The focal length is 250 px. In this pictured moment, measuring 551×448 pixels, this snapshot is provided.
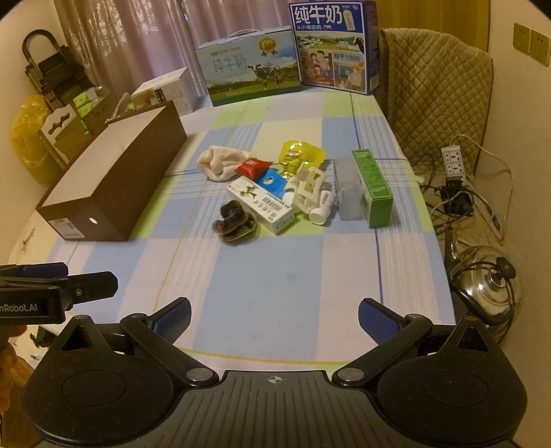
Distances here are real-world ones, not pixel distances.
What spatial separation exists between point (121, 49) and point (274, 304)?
202.2 centimetres

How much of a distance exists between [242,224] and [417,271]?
0.246 meters

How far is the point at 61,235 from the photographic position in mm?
444

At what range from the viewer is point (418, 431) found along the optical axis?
0.112ft

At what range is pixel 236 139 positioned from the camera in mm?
559

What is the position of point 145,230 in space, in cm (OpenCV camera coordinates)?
(-23.9, -1.2, 42.8)

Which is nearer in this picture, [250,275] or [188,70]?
[250,275]

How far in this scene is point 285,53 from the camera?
0.574 meters

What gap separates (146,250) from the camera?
0.398m

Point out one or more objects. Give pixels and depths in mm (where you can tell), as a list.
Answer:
- small white bottle (322,209): 351 mm
- clear-looking pack (348,193)

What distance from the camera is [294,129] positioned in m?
0.543

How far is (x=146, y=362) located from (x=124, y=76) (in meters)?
2.141

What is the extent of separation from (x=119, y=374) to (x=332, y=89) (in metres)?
0.796

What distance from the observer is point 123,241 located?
1.374 feet

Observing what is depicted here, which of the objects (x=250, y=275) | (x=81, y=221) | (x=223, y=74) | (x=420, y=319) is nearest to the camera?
(x=420, y=319)

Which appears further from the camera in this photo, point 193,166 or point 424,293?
point 193,166

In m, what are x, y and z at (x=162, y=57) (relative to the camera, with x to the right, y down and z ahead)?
(-0.785, -1.243, 1.326)

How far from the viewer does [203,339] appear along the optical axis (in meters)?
0.288
